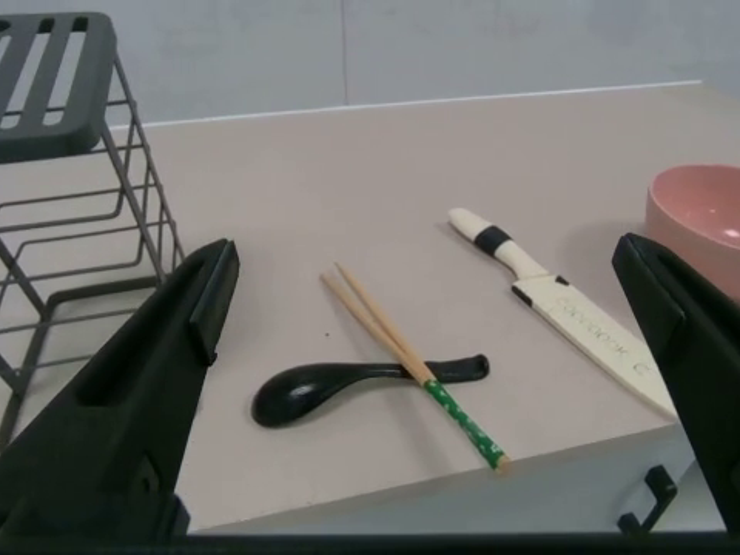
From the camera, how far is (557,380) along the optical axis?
14.16 inches

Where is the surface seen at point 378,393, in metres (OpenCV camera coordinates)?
(0.006, 0.082, 0.354)

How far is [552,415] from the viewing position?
33.7cm

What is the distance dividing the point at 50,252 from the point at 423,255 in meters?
0.35

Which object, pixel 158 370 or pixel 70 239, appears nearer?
pixel 158 370

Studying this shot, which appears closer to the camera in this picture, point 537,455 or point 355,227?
point 537,455

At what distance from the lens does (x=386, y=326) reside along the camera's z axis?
38.0cm

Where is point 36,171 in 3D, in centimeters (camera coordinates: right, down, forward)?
(-39.6, -12.5, 61.9)

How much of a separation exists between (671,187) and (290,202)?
37.9cm

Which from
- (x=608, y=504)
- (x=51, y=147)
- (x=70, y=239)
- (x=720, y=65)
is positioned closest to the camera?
(x=51, y=147)

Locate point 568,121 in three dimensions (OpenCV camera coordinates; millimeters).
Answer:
(287, -227, 724)

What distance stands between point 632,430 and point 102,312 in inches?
16.27

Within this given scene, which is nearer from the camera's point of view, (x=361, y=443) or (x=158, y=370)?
(x=158, y=370)

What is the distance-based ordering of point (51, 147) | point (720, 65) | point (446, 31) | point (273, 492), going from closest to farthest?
point (51, 147)
point (273, 492)
point (446, 31)
point (720, 65)

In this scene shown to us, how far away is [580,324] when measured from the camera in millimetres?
389

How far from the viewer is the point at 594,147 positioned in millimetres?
654

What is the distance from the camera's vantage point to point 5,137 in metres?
0.22

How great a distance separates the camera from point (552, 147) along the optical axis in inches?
25.74

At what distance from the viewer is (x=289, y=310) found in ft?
1.39

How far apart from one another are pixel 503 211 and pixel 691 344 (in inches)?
17.71

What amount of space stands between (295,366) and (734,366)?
31.8cm

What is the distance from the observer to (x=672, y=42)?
0.83m
